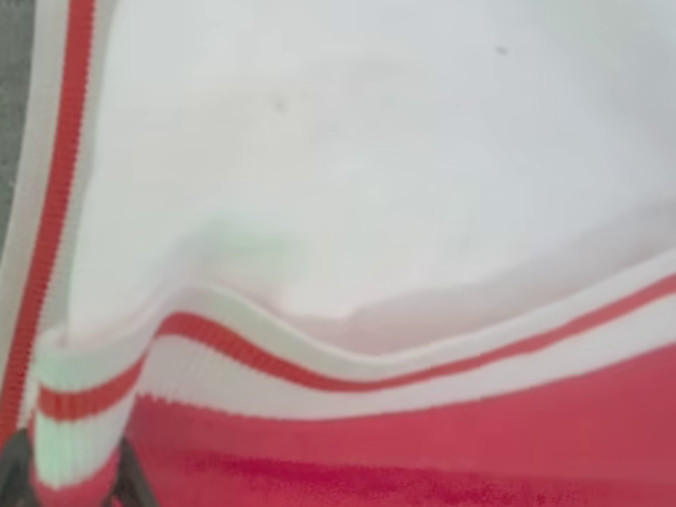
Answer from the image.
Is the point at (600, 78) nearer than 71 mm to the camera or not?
No.

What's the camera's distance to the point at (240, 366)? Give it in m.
0.12 m.

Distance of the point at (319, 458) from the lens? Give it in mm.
131 mm.

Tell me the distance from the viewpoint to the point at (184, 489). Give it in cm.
12 cm.

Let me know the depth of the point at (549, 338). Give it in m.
0.15 m.

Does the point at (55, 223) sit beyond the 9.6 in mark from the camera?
No.

